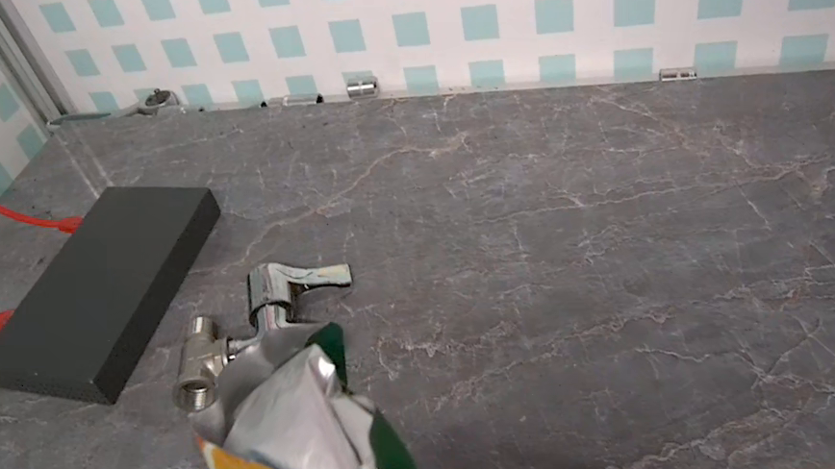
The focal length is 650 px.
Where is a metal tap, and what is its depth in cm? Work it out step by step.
Pixel: (278, 281)
Edges: (176, 389), (332, 264)
Span in pixels = sqrt((332 - 176)**2 + (389 - 264)**2) = 200 px
Physical span ~ 11.9 cm
Depth = focal length * physical span / span in pixels = 650 * 11.9 / 200 = 38.7 cm
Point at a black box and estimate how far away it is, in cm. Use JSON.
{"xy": [66, 349], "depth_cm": 40.8}
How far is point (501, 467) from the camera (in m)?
0.316
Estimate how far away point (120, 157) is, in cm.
60.6
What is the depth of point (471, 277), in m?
0.404
